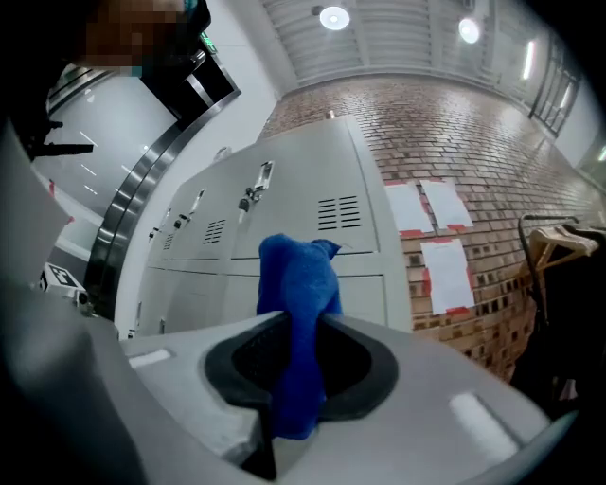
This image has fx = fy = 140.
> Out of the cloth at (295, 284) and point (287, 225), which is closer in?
cloth at (295, 284)
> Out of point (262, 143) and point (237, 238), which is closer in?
point (237, 238)
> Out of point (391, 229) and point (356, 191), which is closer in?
point (391, 229)
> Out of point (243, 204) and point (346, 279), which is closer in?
point (346, 279)
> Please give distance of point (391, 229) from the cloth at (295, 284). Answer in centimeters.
16.6
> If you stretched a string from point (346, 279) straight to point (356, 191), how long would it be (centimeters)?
15.2
